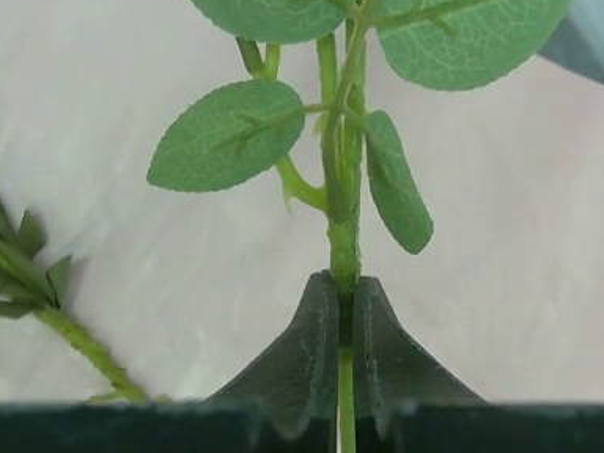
distance to the point at (13, 191) minus distance to the point at (283, 114) = 166 mm
the point at (376, 145) ↔ the point at (143, 316) distance = 215 mm
the point at (417, 373) camera range = 87 mm
the point at (203, 25) compared to the point at (376, 145), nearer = The point at (376, 145)
the point at (143, 316) camera distance = 304 mm
the point at (304, 255) depth value = 333 mm
